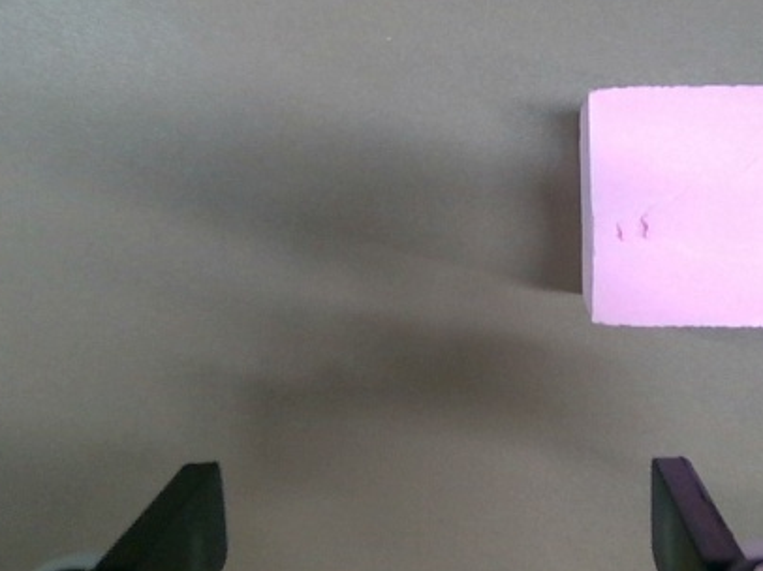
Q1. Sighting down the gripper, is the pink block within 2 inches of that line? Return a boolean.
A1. False

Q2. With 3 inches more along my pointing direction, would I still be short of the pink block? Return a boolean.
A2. False

